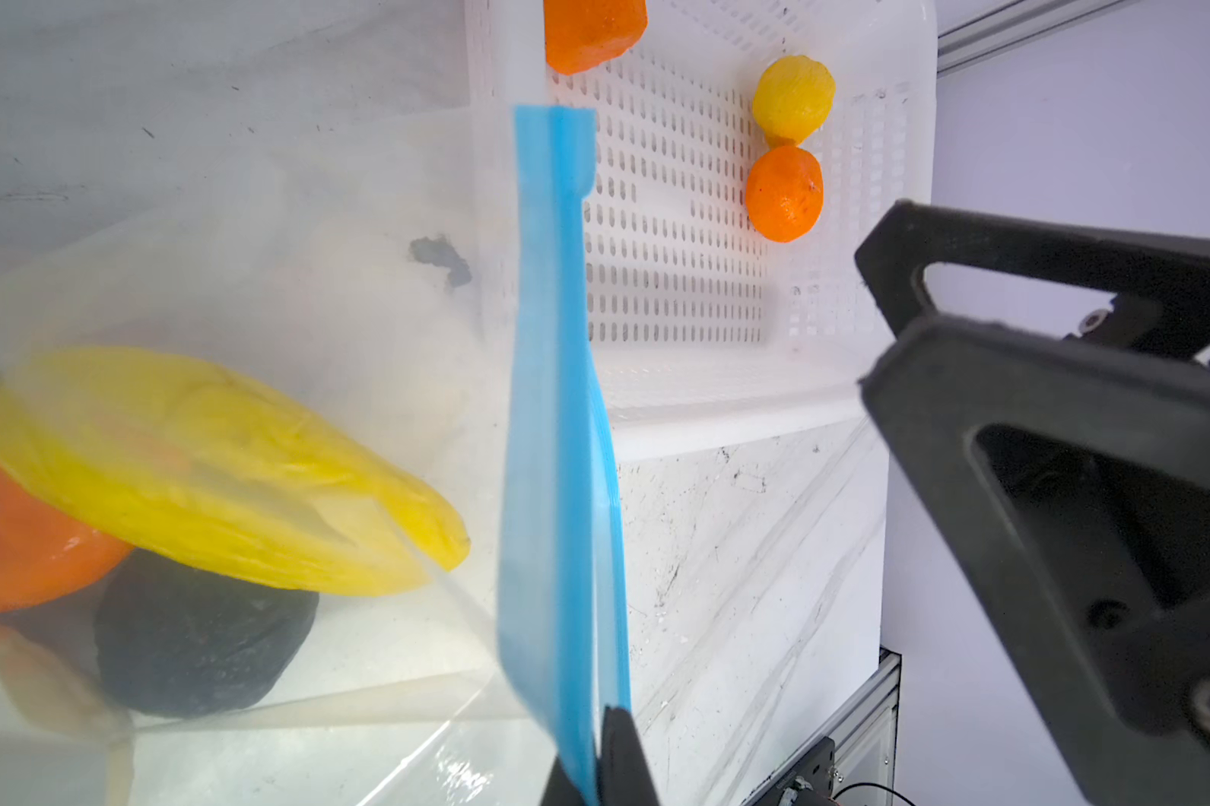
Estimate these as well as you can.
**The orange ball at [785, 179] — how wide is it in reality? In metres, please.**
0.054 m

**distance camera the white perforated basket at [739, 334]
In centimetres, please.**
41.0 cm

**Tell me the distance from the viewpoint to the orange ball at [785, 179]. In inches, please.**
14.2 in

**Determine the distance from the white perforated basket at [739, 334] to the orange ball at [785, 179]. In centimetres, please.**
10.6 cm

